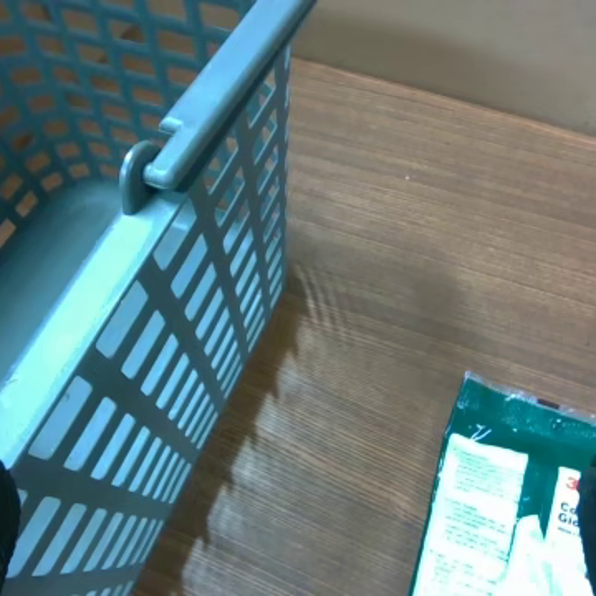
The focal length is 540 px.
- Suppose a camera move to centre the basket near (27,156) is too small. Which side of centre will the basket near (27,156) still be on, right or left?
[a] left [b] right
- a
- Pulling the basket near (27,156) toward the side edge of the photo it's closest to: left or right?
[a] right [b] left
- b
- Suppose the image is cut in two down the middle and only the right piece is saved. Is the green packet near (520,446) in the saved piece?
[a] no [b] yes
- b
